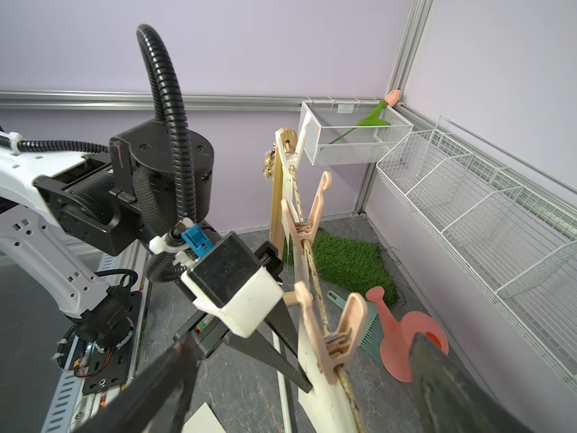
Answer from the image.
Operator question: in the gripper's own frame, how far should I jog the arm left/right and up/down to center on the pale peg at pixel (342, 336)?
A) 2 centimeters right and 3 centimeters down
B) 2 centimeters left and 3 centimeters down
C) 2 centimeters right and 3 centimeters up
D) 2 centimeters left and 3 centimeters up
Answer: A) 2 centimeters right and 3 centimeters down
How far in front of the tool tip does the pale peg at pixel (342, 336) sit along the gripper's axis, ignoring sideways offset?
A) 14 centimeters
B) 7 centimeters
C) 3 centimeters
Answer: C) 3 centimeters
